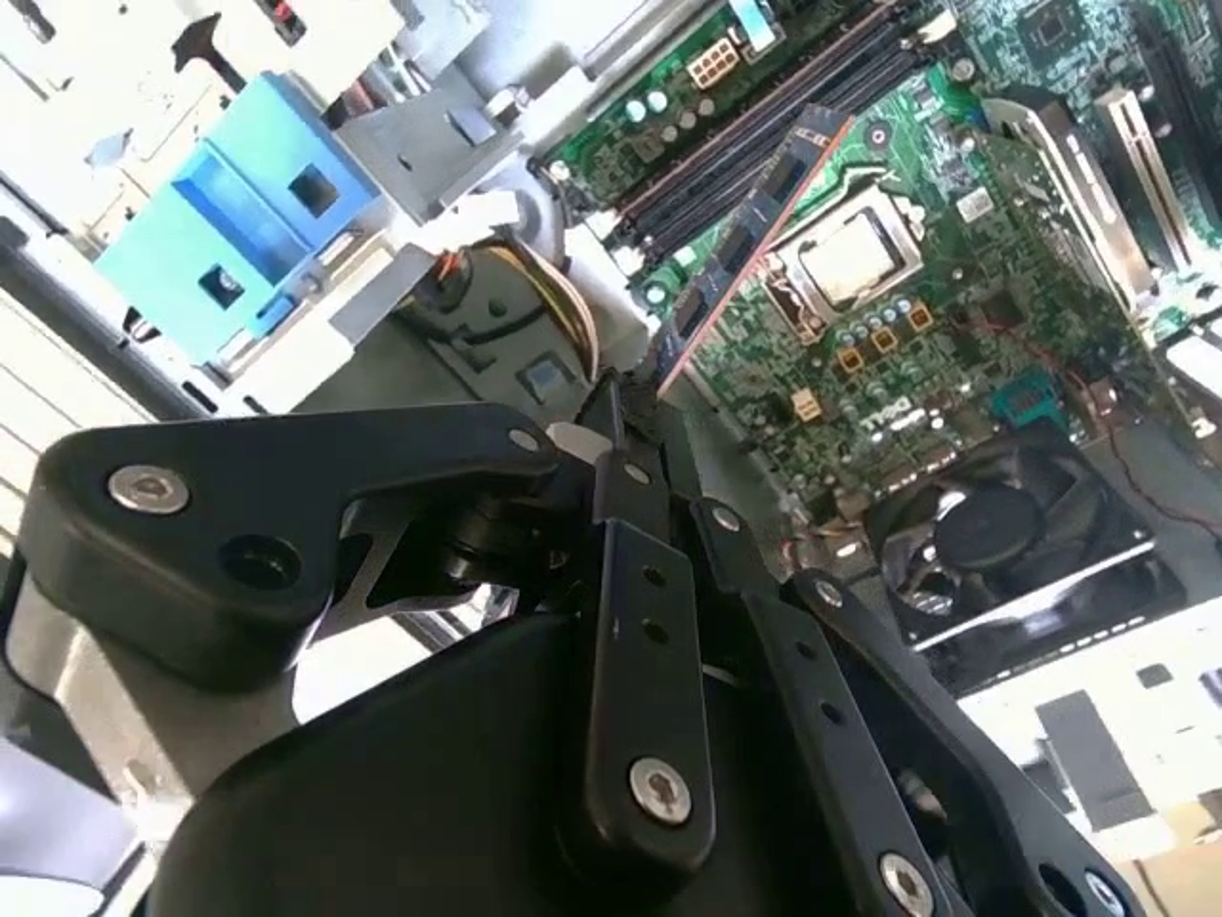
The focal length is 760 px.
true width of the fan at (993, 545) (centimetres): 8.8
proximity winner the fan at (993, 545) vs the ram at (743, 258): ram
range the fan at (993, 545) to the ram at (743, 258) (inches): 7.7
